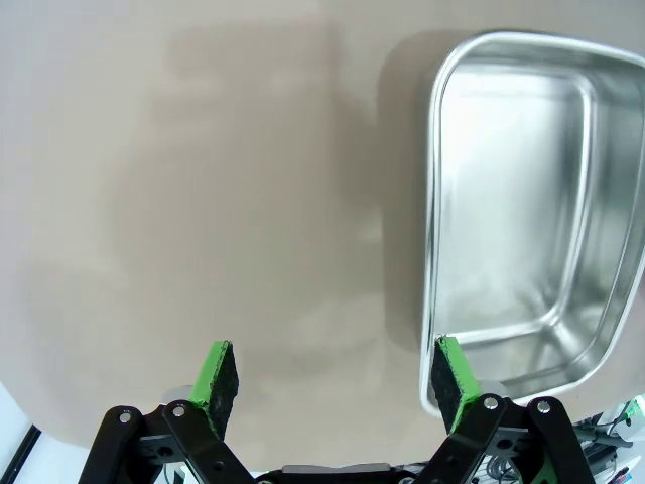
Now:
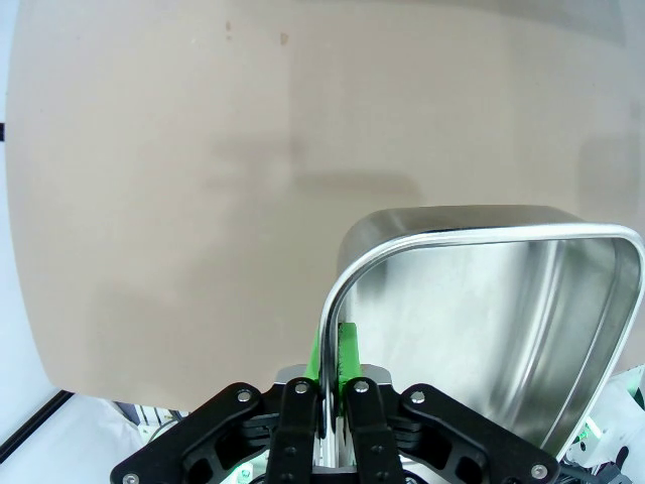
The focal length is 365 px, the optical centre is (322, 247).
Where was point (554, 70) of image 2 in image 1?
out of view
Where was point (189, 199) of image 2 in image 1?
[151, 226]
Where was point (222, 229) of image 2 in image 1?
[216, 271]
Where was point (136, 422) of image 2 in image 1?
hidden
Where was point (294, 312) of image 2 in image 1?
[346, 374]
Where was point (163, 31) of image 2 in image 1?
out of view
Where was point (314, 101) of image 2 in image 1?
[376, 24]
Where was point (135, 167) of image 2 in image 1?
[55, 181]
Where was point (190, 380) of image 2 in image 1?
hidden
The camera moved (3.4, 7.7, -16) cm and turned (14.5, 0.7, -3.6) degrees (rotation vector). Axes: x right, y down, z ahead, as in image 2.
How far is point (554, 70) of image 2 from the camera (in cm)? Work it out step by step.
Same point in image 1: out of view, so can't triangulate
Depth ≈ 30.7 cm
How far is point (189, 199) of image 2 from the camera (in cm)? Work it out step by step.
Same point in image 1: (151, 226)
Lens distortion: too large to triangulate
Depth ≈ 34.2 cm
